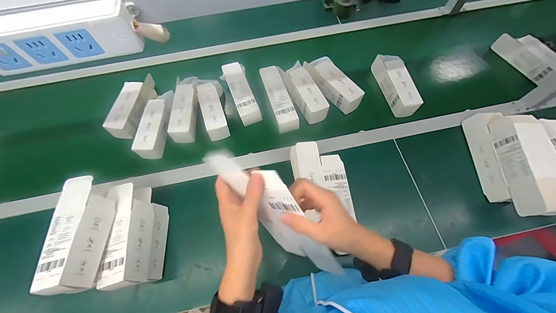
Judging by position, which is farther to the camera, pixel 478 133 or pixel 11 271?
pixel 11 271

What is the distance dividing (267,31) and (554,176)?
0.974 m

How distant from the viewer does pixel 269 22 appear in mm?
974

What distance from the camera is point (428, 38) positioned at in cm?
99.7

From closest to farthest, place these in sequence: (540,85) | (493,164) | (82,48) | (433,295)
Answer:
(433,295) → (82,48) → (493,164) → (540,85)

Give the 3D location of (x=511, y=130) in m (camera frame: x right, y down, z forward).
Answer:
(0.549, -0.062, 0.561)

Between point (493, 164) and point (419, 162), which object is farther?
point (419, 162)

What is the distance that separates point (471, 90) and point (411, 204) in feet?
2.038

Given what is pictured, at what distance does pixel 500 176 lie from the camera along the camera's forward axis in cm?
56.9

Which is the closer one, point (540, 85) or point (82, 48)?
point (82, 48)

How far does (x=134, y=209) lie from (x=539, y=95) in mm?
1202

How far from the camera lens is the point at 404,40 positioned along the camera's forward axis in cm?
104.6

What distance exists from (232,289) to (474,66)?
1.064 meters

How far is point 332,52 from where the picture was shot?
1.093m

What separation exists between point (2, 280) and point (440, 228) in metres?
1.412

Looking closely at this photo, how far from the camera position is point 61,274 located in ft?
1.262

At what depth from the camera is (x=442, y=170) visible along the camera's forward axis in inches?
28.06

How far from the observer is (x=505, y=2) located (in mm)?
866

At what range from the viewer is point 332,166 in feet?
1.947

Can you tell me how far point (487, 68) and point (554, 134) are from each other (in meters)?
0.389

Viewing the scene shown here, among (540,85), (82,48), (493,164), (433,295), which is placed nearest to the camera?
(433,295)

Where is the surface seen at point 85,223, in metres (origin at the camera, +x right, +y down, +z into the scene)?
(-0.357, 0.124, 0.442)

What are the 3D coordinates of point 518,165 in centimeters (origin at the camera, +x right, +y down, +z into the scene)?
(54.3, 2.0, 53.8)
